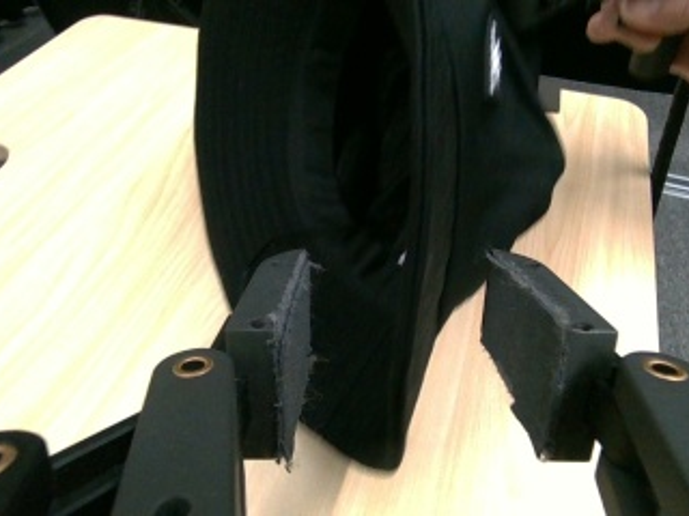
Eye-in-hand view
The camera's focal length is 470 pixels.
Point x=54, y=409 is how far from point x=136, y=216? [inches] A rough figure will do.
6 inches

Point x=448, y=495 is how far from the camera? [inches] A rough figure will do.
9 inches

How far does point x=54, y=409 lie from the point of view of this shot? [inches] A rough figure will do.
10 inches

